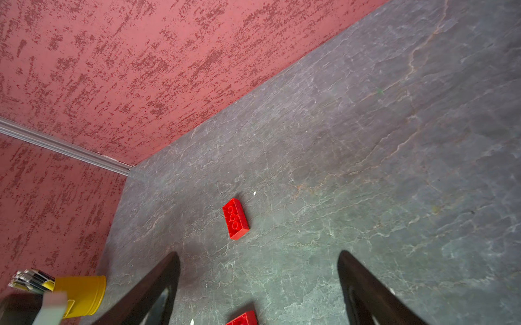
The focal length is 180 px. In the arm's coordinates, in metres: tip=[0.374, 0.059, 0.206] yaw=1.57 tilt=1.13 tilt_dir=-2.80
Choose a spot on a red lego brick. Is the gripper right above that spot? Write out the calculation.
Red lego brick: at (234, 213)
Spot straight below the gripper: (346, 273)
Gap right in the image ≈ -0.174 m
Gap up in the image ≈ 0.093 m
Image right, in the arm's axes = (cos(yaw), sin(yaw)) = (cos(1.57), sin(1.57)) = (0.001, 1.000)
Image up, in the arm's axes = (-sin(yaw), cos(yaw)) = (-1.000, 0.001)
Move = gap right × image right + gap up × image up = -0.174 × (0.001, 1.000) + 0.093 × (-1.000, 0.001) = (-0.093, -0.174) m
New position = tip + move = (0.374, 0.059) + (-0.093, -0.174) = (0.281, -0.115) m
Length of the move = √((-0.093)² + (-0.174)²) = 0.197 m
Lined up (within 0.02 m)? 0.197 ≥ 0.02, so no
